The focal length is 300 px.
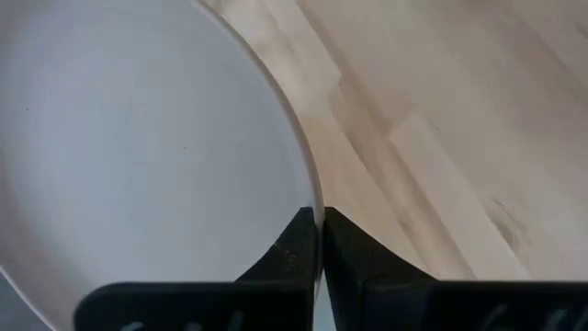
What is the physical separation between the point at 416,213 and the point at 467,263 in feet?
0.194

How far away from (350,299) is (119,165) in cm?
14.0

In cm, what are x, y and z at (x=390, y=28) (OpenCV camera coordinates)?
(8.3, -11.8, 25.2)

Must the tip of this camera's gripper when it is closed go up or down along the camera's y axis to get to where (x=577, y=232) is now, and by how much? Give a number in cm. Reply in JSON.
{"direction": "down", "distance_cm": 2.3}

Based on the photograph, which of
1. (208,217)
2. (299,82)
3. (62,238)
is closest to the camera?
(208,217)

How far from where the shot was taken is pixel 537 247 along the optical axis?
0.685ft

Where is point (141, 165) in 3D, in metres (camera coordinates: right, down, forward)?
(-0.078, -0.001, 0.154)

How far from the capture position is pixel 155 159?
149 millimetres

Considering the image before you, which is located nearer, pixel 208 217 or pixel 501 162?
pixel 208 217

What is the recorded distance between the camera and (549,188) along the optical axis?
192 millimetres

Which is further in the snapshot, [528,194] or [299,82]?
[299,82]

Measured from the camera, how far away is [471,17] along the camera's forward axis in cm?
19.8

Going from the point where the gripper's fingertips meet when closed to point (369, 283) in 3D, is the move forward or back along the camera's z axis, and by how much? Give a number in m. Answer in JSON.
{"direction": "back", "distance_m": 0.050}

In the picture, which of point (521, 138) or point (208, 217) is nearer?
point (208, 217)

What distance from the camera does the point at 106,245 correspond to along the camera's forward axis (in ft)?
0.565

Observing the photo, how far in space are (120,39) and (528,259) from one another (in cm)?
29.3

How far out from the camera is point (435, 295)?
1.48 inches

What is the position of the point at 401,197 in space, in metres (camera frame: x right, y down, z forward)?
(0.110, 0.030, 0.302)

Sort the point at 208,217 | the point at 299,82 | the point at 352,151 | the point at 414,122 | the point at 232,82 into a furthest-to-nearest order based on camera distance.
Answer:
the point at 299,82
the point at 352,151
the point at 414,122
the point at 208,217
the point at 232,82

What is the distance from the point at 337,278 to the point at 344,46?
0.269 meters

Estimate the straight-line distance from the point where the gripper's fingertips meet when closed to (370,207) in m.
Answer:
0.250

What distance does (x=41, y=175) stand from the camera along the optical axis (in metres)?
0.173

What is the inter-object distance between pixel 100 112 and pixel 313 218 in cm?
12.7

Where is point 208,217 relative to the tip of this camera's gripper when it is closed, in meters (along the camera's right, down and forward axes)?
(-0.051, 0.006, 0.036)

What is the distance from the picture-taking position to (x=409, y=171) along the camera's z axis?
28.3 centimetres

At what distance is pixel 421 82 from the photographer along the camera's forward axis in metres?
0.243

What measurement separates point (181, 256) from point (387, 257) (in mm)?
121
